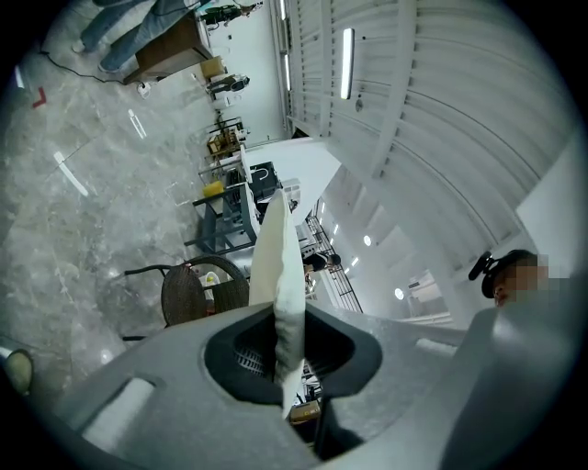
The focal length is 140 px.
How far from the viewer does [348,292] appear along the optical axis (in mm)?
6188

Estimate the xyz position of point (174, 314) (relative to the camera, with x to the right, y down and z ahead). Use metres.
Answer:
(-0.555, 0.385, 0.474)

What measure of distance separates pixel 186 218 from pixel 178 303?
1.219m

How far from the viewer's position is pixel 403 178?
65.82 inches

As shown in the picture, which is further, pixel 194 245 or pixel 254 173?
pixel 254 173

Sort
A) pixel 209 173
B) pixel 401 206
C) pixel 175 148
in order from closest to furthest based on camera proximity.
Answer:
pixel 175 148
pixel 401 206
pixel 209 173

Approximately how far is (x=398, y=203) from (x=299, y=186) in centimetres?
337.8

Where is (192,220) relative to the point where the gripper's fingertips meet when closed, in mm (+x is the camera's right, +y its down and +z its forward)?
(-1278, -204, 1426)

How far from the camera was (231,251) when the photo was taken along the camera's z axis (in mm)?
1599

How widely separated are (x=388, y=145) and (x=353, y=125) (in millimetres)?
1067

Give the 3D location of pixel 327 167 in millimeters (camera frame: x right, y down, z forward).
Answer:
(1209, -2253, 4446)

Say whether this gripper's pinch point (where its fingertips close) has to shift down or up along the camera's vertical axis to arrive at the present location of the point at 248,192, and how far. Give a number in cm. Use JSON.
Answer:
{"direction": "up", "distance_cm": 57.6}

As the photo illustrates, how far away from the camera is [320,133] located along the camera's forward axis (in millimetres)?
3167

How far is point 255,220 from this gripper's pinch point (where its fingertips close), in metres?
1.668

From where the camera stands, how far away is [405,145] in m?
1.424

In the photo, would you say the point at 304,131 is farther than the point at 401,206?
Yes

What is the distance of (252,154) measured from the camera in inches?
111.13

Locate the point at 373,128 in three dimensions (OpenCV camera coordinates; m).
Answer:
(1.378, -1.785, 1.825)

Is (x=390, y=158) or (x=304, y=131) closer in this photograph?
(x=390, y=158)

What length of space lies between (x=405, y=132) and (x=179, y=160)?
3.097m

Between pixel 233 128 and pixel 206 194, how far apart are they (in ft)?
7.729

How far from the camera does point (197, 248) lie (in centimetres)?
148.4

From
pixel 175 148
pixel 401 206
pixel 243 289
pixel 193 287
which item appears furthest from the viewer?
pixel 401 206

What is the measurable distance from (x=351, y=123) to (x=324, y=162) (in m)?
1.866

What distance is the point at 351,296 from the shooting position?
19.915 feet

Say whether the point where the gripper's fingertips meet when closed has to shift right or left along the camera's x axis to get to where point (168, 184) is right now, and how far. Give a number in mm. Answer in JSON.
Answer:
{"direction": "left", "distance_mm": 1349}

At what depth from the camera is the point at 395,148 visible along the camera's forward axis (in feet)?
5.260
